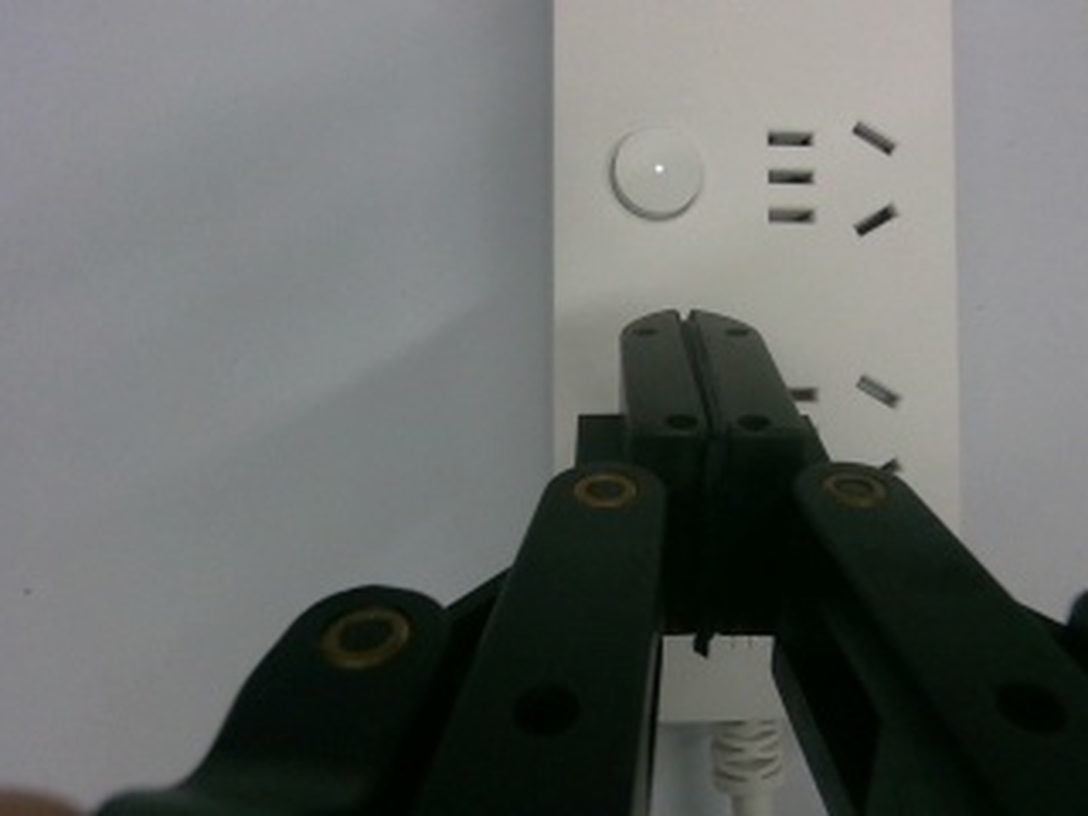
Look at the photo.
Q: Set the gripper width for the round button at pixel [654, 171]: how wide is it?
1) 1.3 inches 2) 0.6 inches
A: 2
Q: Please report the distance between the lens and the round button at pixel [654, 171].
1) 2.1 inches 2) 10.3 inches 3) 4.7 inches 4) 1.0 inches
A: 3
